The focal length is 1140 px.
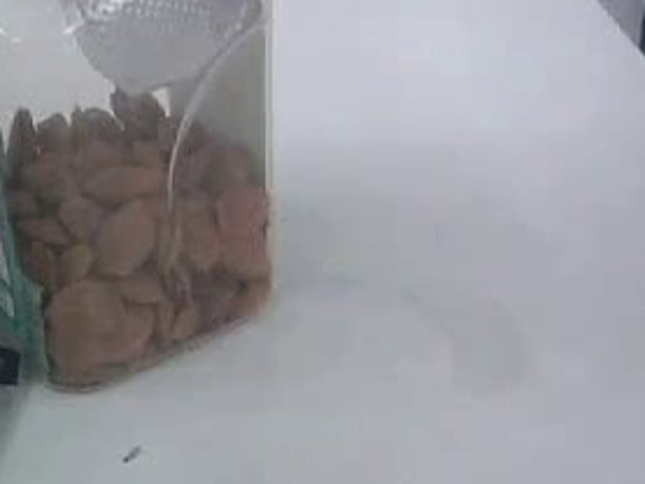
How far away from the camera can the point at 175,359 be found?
0.386 m

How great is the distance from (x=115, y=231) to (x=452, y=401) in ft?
0.394

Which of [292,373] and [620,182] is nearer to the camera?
[292,373]

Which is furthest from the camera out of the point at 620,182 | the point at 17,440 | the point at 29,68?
the point at 620,182

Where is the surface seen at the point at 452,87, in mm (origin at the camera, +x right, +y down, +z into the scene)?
(63, -75, 560)

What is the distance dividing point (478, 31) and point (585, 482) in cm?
33.3

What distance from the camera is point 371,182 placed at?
484 millimetres

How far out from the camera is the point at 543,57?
59.0 cm

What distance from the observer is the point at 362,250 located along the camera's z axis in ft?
1.451

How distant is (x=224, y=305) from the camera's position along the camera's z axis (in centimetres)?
38.8

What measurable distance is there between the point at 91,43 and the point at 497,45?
336mm

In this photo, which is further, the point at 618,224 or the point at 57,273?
the point at 618,224

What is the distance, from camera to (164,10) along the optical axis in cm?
31.2

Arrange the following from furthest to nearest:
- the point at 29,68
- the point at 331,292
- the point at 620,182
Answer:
the point at 620,182 → the point at 331,292 → the point at 29,68

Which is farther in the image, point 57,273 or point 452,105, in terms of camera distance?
point 452,105

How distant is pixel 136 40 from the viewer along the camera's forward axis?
0.311m

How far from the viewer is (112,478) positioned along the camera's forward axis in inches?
13.38

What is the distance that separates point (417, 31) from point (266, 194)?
25.9 centimetres

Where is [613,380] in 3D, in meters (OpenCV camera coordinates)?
(0.096, 0.046, 0.377)

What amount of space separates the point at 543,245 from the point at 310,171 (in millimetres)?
108

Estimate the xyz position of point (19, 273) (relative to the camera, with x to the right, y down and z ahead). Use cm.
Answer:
(-9.0, 0.9, 34.2)

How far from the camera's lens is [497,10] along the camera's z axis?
2.100 ft

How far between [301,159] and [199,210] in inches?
5.78
